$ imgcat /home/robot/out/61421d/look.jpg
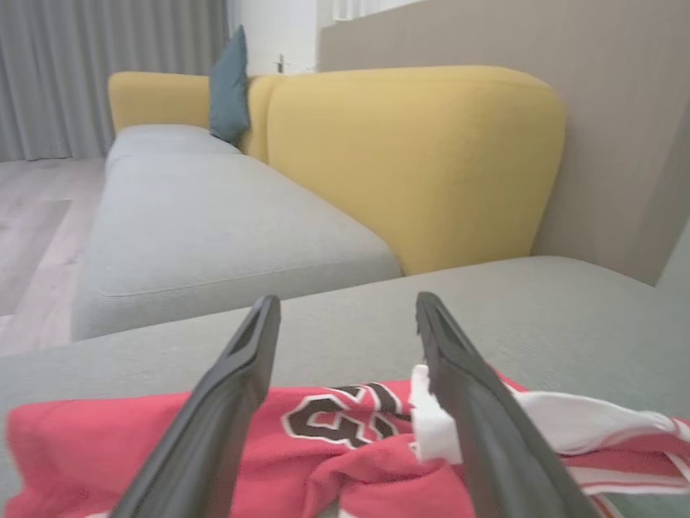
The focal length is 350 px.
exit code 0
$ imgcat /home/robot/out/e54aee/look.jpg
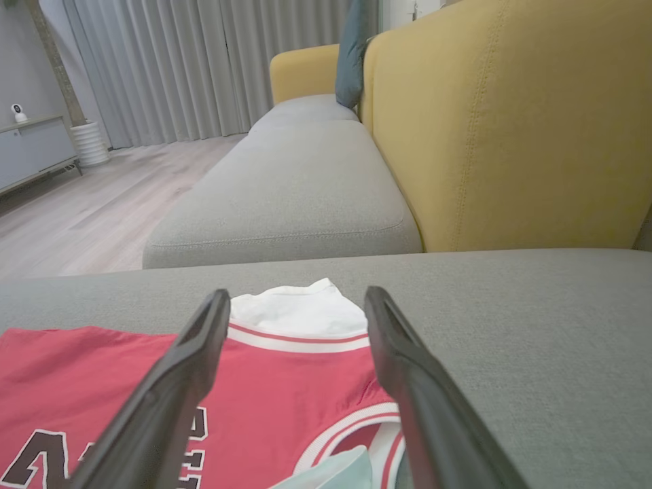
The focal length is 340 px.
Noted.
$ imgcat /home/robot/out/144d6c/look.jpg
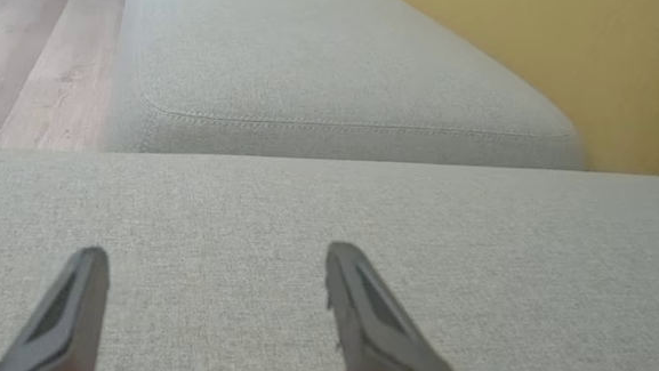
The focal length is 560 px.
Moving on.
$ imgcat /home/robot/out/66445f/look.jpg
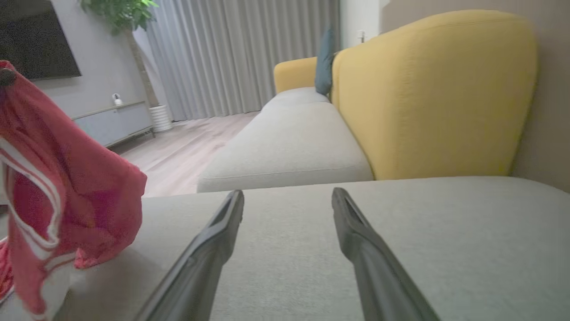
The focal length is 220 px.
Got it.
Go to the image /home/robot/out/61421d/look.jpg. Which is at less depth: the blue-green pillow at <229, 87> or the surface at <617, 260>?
The surface at <617, 260>.

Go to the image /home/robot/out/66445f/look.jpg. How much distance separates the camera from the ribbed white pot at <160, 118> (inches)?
125.8 inches.

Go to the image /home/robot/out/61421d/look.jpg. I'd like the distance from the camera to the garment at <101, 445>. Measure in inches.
6.8 inches.

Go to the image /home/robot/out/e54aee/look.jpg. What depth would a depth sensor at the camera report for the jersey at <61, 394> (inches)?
10.1 inches.

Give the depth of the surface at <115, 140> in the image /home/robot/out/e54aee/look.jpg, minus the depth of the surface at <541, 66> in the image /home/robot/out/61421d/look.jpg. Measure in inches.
116.0 inches.

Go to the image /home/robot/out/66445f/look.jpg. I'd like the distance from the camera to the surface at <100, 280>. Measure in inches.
11.7 inches.

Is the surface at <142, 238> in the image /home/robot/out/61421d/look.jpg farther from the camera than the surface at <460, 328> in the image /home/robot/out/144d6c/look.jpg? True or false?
True.

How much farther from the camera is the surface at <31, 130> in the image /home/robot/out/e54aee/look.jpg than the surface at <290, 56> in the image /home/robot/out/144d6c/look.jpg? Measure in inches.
62.1 inches.

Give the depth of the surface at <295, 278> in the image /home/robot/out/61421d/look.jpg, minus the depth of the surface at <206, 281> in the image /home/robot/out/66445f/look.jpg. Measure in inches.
20.7 inches.

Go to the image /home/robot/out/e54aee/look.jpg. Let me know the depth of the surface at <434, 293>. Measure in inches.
14.2 inches.

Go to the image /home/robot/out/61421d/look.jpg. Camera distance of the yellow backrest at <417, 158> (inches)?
27.2 inches.

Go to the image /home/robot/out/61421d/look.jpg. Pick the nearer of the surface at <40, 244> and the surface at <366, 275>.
The surface at <366, 275>.

